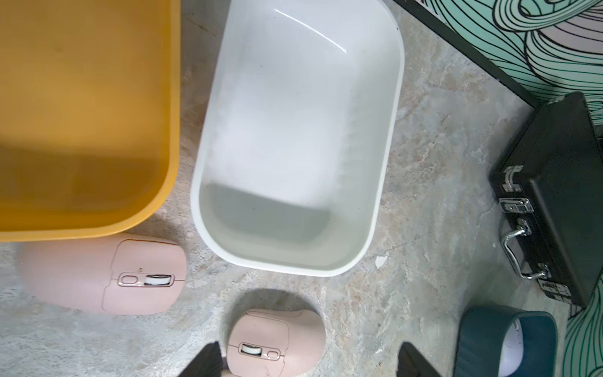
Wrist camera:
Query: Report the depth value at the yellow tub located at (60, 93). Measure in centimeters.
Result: ~20.1cm
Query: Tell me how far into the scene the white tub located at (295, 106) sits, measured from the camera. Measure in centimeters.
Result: ~27.7cm
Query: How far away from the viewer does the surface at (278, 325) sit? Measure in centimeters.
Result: ~23.6cm
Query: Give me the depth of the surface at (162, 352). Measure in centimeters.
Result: ~22.2cm
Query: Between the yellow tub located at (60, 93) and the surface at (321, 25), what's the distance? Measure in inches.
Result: ~9.4in
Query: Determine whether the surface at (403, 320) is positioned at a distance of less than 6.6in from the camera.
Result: No
